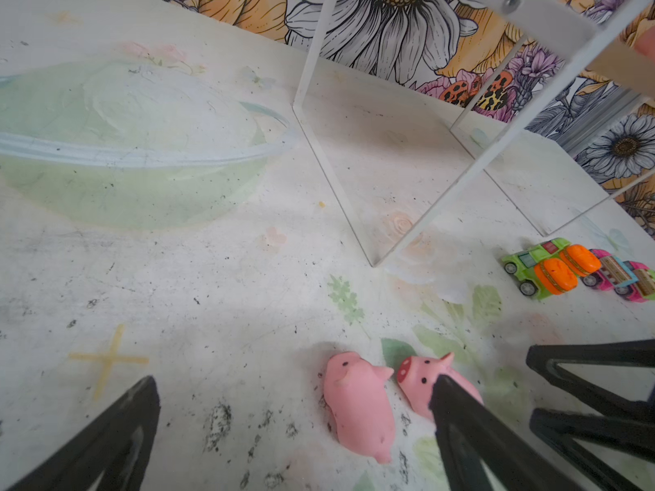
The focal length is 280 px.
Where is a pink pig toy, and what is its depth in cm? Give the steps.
Location: (354, 393)
Opposite edges: (331, 408), (390, 406)
Apparent size = √((390 - 331)² + (408 - 406)²) = 59 px
Physical size ≈ 3.0 cm
Depth = focal length · physical size / apparent size = 280 · 3.0 / 59 = 14.2 cm
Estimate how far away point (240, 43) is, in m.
0.371
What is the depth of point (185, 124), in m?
0.243
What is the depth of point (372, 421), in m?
0.132
